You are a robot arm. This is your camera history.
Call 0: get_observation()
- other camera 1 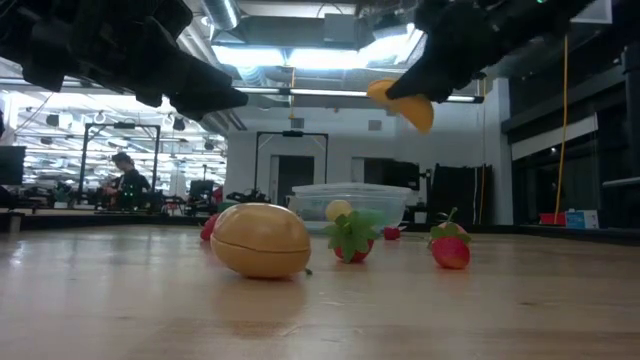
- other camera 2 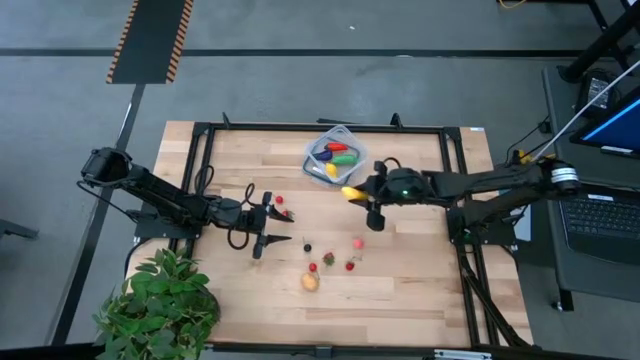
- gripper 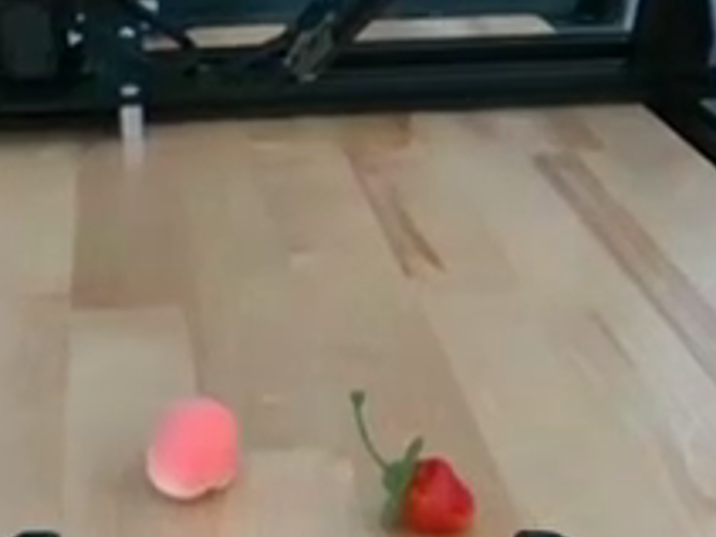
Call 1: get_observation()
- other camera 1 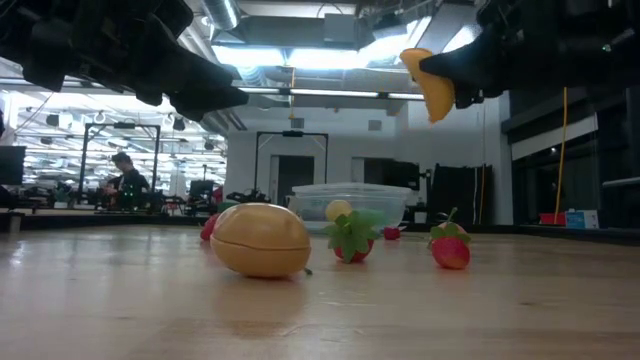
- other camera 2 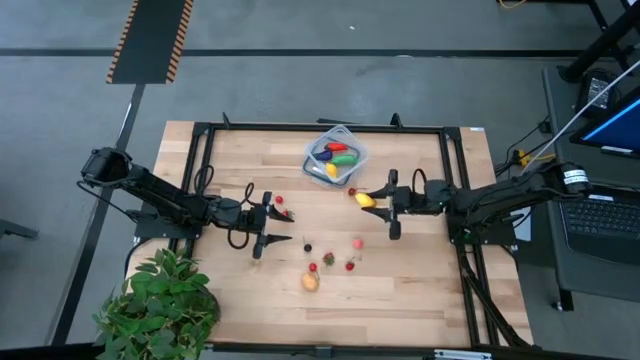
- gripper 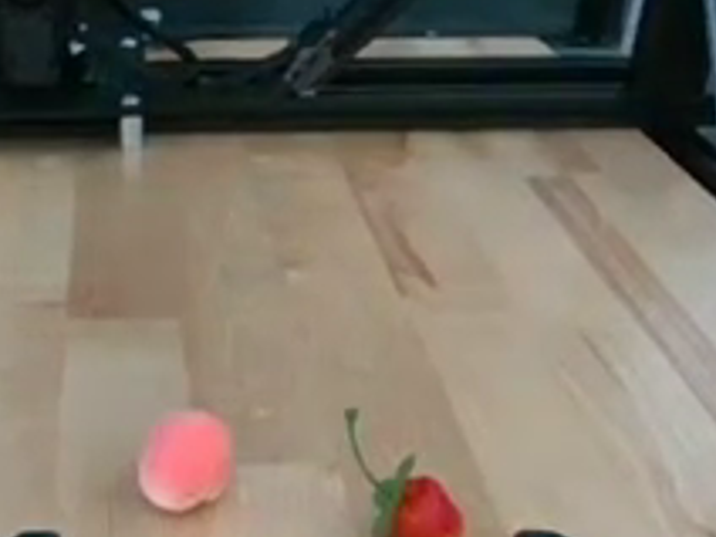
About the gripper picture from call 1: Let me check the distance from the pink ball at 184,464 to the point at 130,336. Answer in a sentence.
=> The estimated distance from the point at 130,336 to the pink ball at 184,464 is 0.110 m.
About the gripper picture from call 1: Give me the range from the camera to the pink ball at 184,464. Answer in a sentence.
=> The pink ball at 184,464 lies at roughly 0.331 m from the camera.
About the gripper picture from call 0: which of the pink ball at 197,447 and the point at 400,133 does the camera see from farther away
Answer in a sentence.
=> In terms of distance to the camera, between the pink ball at 197,447 and the point at 400,133 the larger belongs to the point at 400,133.
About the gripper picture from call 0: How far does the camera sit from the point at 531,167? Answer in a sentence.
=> The z-distance from the camera to the point at 531,167 is 0.592 m.
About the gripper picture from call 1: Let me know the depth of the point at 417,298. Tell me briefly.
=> The point at 417,298 sits 0.477 m from the camera.
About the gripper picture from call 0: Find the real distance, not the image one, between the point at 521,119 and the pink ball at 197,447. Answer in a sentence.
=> Measured point to point, the point at 521,119 and the pink ball at 197,447 are 0.374 m apart.
